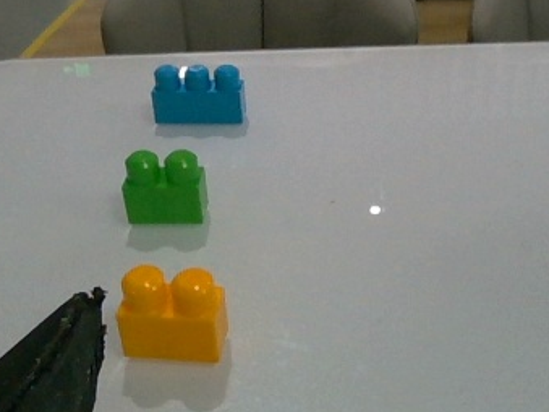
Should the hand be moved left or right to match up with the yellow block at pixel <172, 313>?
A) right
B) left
B
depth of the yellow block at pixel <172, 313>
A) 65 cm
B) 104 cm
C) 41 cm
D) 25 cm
C
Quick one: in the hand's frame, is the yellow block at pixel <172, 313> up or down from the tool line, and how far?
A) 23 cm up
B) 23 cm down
B
